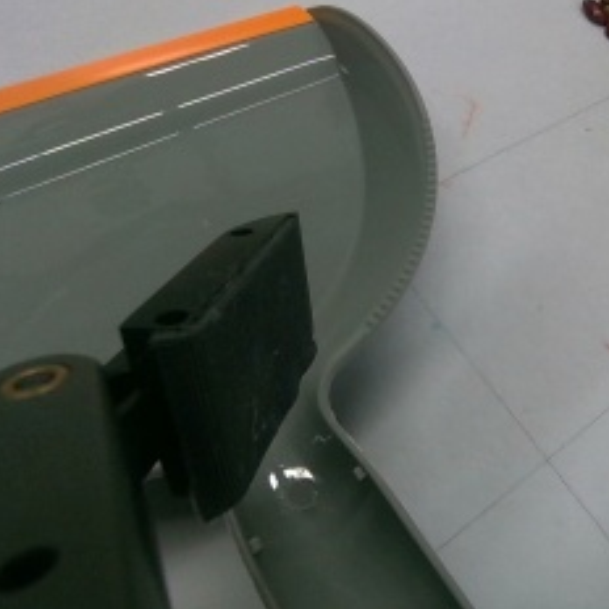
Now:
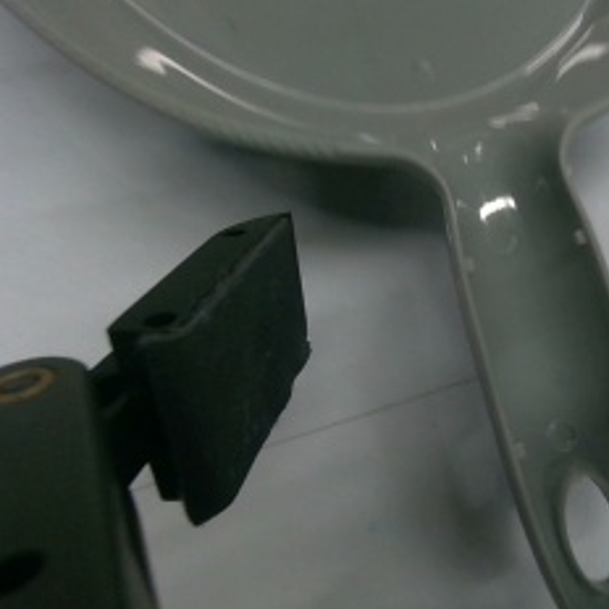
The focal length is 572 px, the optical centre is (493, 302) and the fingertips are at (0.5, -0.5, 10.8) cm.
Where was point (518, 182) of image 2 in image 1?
[299, 442]
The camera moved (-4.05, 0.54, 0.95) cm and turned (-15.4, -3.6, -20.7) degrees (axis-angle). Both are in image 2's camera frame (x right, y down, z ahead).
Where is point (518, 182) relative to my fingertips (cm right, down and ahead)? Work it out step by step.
In image 1: (299, 442)
Lens distortion: small
Without the rotation = (299, 442) rotated by (15.4, 3.6, 20.7) degrees = (332, 219)
Shift in x = 332 - 518 = -186 px
Pixels from centre = 332 - 493 = -161 px
Depth = (focal length · move right - pixels from centre · move ahead) / shift = (572 · (-4.05) - (-161) · 0.95) / (-186) = (-2316.6 - (-152.95)) / (-186) = -2163.65 / (-186) = 11.6 cm
Right of the camera = (x - centre x) · depth / focal length = (518 - 493) · 11.6 / 572 = 0.5 cm
Down from the camera = (y - centre y) · depth / focal length = (182 - 302) · 11.6 / 572 = -2.4 cm
From the fingertips = (right, down, depth) - fingertips = (0.5, -2.4, 11.6) - (0.5, -0.5, 10.8) = (0.0, -1.9, 0.8) cm
Would the fingertips close on that exact spot? maybe
